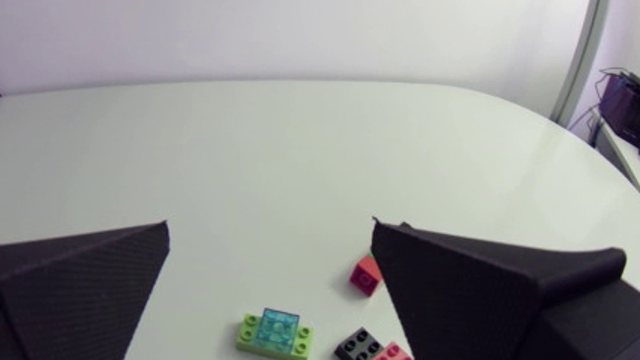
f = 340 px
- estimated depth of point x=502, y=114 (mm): 826
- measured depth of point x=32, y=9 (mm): 419
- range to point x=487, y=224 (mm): 472
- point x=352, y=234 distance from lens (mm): 418
